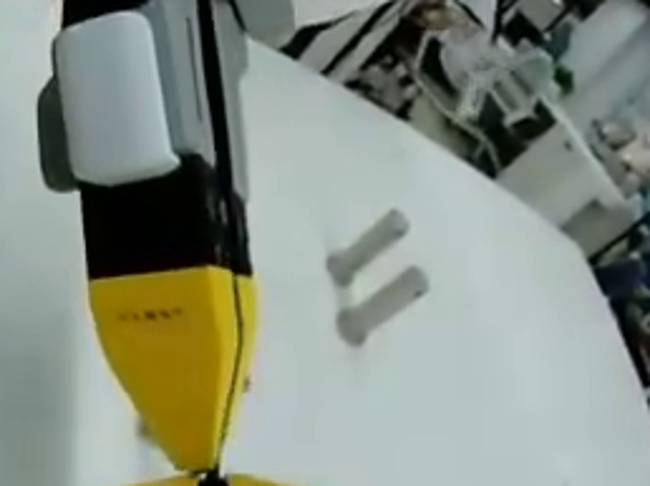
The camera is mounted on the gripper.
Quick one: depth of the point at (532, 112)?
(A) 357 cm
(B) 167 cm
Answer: A
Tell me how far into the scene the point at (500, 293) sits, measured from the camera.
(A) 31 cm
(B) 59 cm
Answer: B
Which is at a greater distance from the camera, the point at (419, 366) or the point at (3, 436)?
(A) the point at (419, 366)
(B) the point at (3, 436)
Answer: A
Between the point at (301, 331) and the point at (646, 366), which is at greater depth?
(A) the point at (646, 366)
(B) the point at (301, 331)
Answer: A
